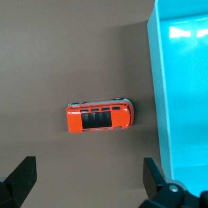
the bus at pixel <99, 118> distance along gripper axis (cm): 14.7
